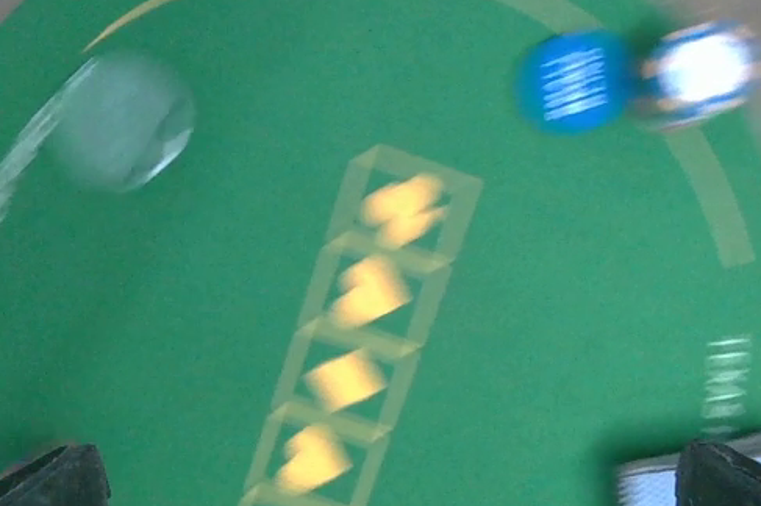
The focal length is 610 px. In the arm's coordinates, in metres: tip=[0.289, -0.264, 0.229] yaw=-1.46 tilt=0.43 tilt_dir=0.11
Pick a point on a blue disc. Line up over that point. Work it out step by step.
Blue disc: at (574, 75)
Where the gripper would land: (390, 322)
Offset right in the picture ≈ 0.092 m
Offset up in the picture ≈ 0.122 m
Picture right, in the arm's axes = (cos(yaw), sin(yaw)) = (cos(-1.46), sin(-1.46)) = (0.111, -0.994)
Picture up, in the arm's axes = (-sin(yaw), cos(yaw)) = (0.994, 0.111)
Move = offset right · picture right + offset up · picture up = 0.092 · (0.111, -0.994) + 0.122 · (0.994, 0.111) = (0.131, -0.078) m
Target = tip + move = (0.289, -0.264) + (0.131, -0.078) = (0.420, -0.342) m
Length of the move = √(0.131² + (-0.078)²) = 0.152 m
Lined up already (within 0.02 m)? 0.152 ≥ 0.02, so no
